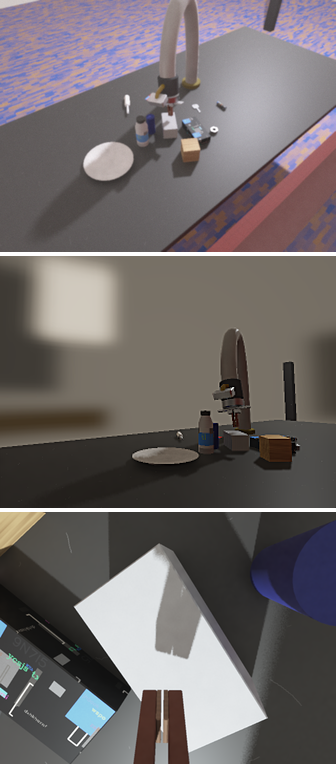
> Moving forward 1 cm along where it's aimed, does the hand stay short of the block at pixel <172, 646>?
Yes.
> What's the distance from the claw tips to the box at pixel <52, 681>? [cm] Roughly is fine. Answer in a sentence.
It measures 8 cm.
